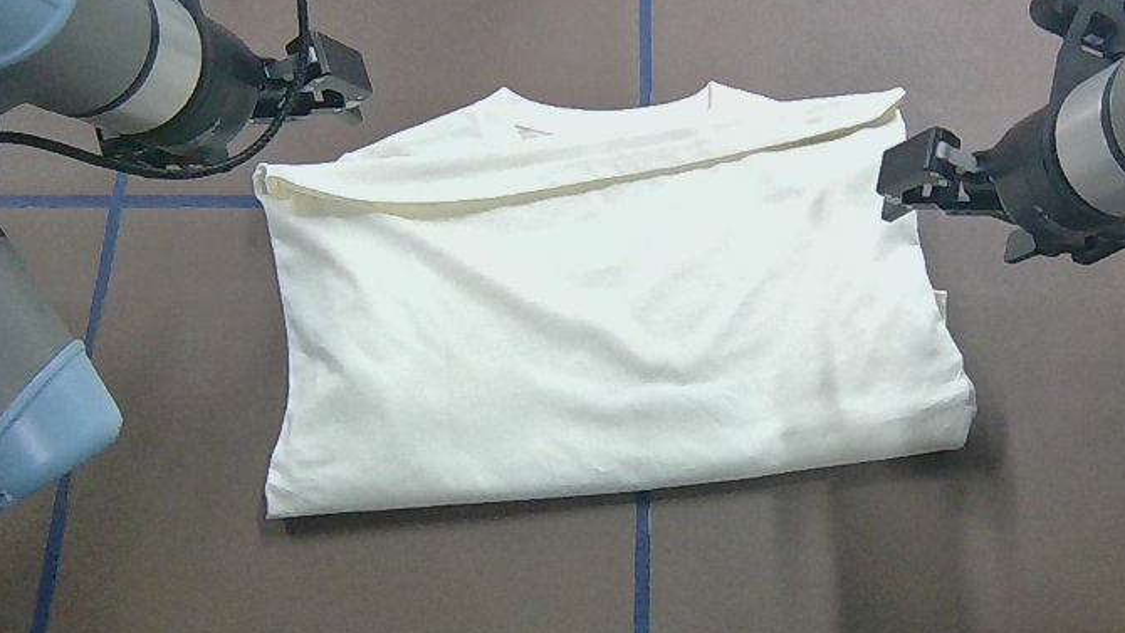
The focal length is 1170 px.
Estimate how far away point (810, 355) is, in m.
0.84
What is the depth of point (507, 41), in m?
0.95
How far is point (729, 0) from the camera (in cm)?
97.0
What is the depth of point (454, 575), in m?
0.80
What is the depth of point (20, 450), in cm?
50.0
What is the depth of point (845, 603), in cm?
79.2
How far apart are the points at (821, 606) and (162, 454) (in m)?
0.47
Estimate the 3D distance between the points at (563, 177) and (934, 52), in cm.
31.8
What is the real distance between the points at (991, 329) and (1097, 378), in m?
0.08
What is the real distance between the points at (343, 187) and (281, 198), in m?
0.05
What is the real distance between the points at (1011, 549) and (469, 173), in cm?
47.9
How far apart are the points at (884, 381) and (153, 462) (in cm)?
51.6
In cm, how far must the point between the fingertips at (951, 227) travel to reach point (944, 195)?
7.7
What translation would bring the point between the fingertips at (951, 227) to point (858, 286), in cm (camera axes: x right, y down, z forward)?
-4.9, 3.5, 7.3
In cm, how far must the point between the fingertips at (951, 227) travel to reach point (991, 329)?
12.0
